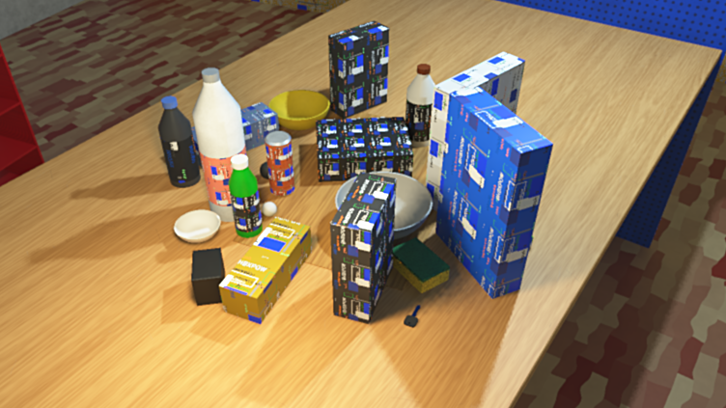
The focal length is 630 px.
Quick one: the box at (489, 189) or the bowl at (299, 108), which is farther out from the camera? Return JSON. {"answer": "bowl"}
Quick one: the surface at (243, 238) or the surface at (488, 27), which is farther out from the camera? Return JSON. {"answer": "surface at (488, 27)"}
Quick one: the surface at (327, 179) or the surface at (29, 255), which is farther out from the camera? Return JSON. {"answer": "surface at (327, 179)"}
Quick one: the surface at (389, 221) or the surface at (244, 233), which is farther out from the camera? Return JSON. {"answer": "surface at (244, 233)"}
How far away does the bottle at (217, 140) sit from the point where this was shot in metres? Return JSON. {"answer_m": 1.15}
